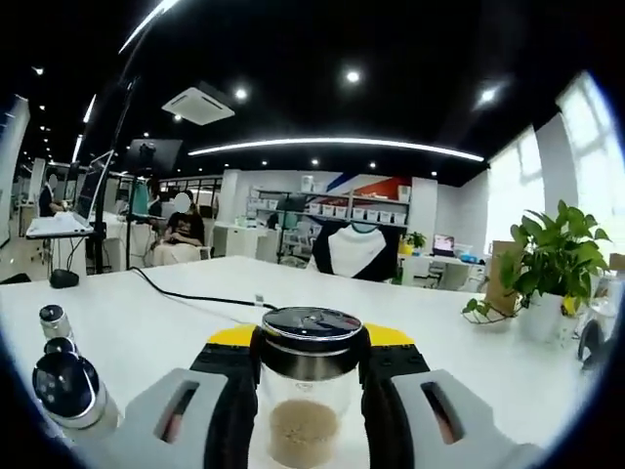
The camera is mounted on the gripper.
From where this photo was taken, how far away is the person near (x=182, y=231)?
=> Approximately 194.1 centimeters
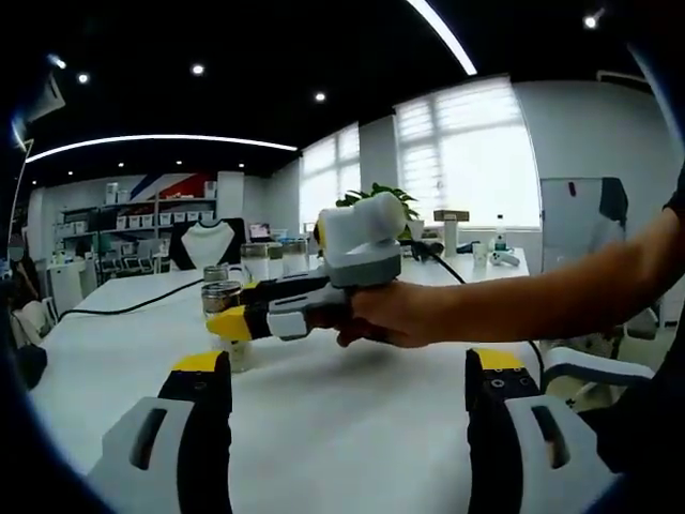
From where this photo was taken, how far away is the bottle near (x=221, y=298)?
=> Approximately 18.3 centimeters
